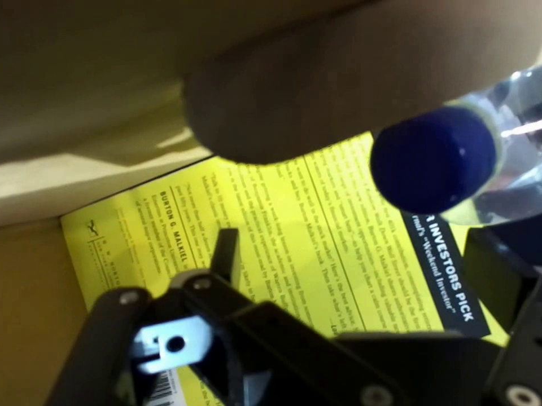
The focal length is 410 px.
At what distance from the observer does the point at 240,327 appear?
0.090m

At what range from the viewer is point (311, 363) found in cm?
7.9

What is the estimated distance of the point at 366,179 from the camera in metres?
0.207

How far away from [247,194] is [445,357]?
14.2 cm

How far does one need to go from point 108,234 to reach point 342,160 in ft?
0.431

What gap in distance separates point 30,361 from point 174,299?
3.83 inches

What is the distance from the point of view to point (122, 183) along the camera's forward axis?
182 mm

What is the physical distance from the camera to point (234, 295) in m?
0.109

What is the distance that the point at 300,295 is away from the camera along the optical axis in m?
0.210

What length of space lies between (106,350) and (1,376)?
0.304 feet

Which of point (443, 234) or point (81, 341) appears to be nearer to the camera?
point (81, 341)

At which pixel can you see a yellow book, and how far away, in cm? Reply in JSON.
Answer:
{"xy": [274, 225], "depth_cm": 21.4}

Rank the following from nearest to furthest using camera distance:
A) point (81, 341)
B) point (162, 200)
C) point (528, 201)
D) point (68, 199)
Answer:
point (81, 341)
point (528, 201)
point (68, 199)
point (162, 200)

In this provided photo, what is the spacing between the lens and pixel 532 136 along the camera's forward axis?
0.125 m

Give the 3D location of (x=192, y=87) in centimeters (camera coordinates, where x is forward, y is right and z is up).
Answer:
(7.3, -1.4, 2.0)

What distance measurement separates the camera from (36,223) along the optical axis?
206 mm

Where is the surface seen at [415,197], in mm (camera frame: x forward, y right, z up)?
(104, 36, 1)

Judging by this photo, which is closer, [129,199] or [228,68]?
[228,68]
